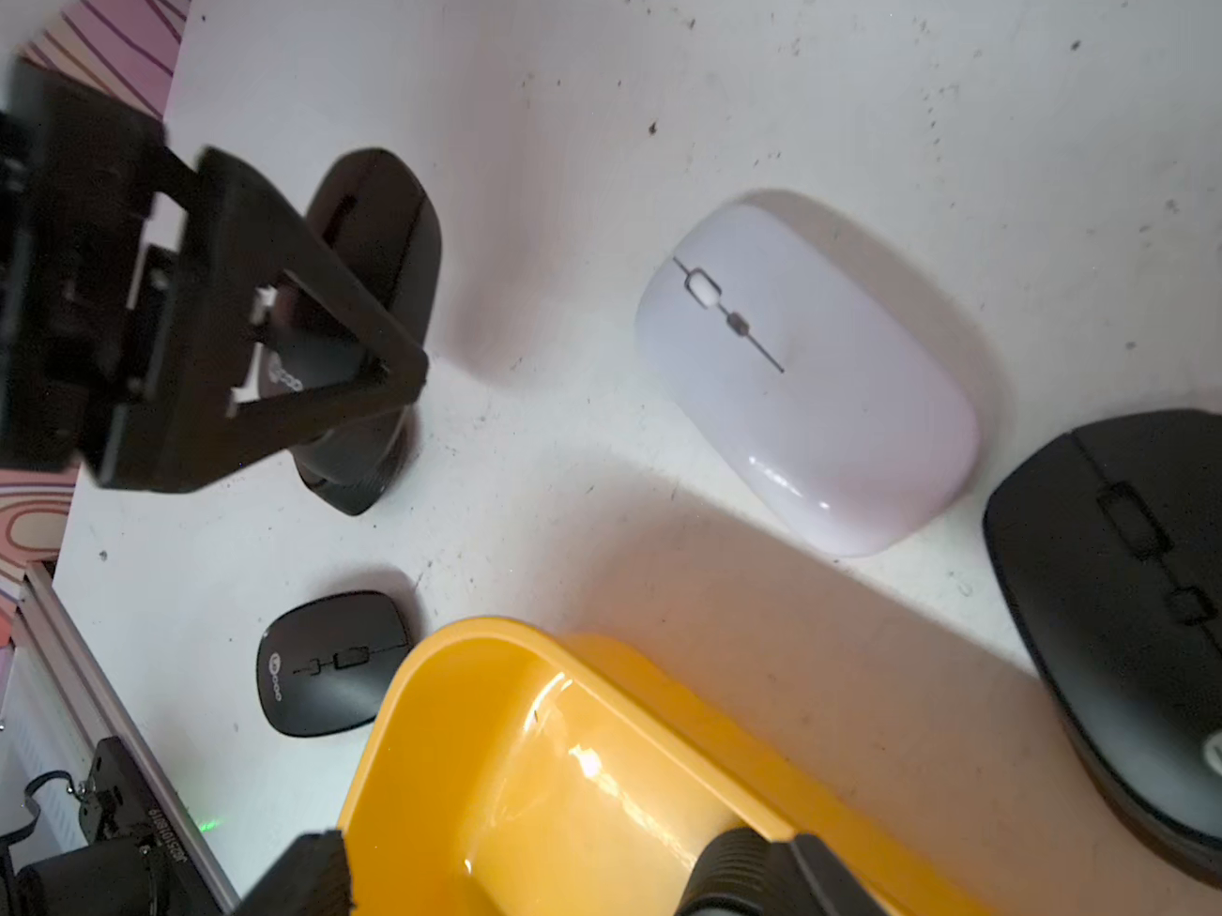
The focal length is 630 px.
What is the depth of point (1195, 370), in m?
0.153
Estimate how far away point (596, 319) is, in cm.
24.4
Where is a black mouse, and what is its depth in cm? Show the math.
Position in the image: (332, 652)
Endpoints: (316, 601), (352, 727)
Size in the image = sqrt((352 - 316)**2 + (727 - 601)**2) = 131 px
Physical size ~ 5.6 cm
Distance from the camera = focal length * physical size / size in the image = 630 * 5.6 / 131 = 26.9 cm
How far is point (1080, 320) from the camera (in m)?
0.165
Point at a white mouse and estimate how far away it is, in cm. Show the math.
Position in the image: (808, 387)
Endpoints: (675, 250), (933, 516)
Size in the image = sqrt((933 - 675)**2 + (516 - 250)**2) = 371 px
Physical size ~ 11.2 cm
Distance from the camera = focal length * physical size / size in the image = 630 * 11.2 / 371 = 19.0 cm
